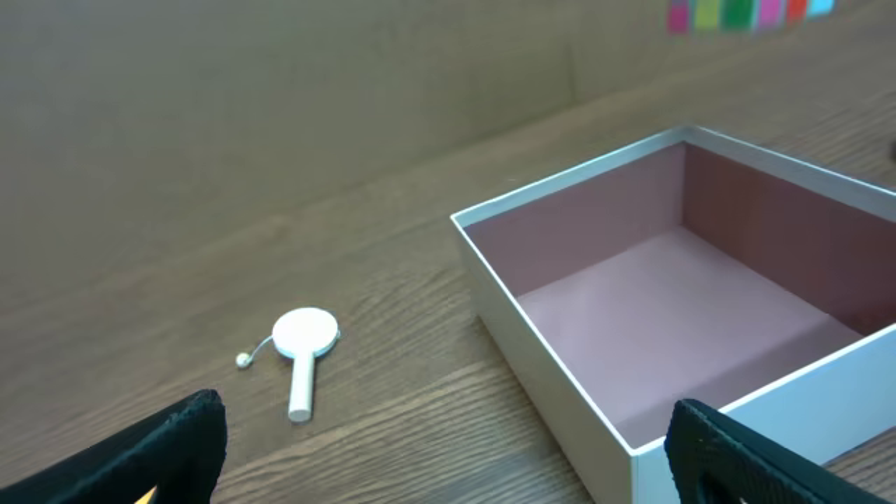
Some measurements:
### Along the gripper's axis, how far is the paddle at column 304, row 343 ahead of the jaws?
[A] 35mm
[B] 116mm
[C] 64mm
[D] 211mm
D

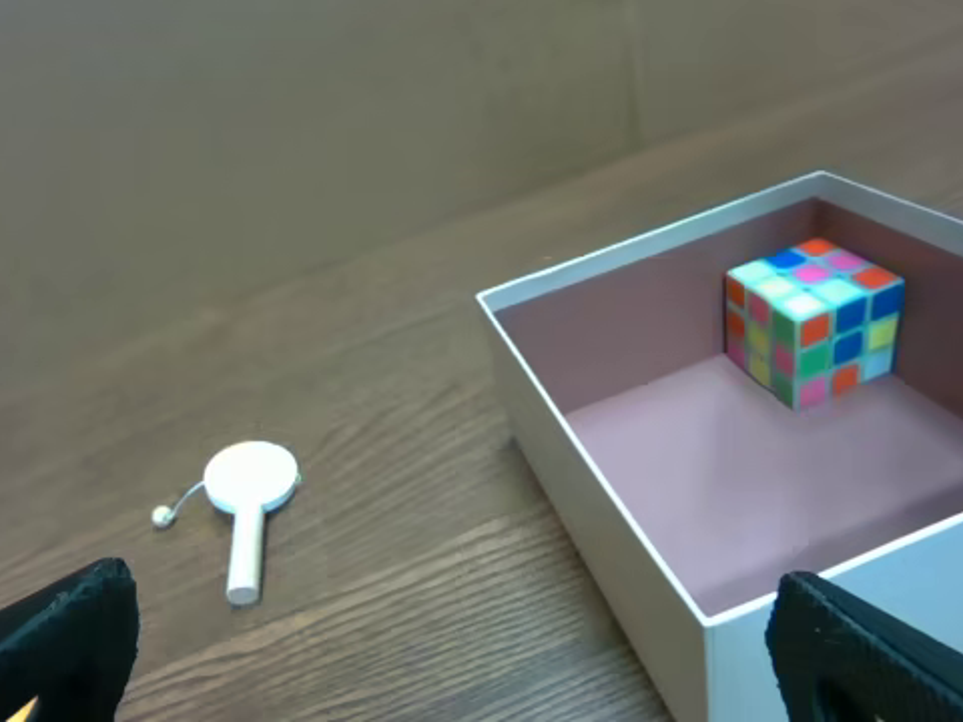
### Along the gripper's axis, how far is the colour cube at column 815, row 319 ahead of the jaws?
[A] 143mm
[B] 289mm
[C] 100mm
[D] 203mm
D

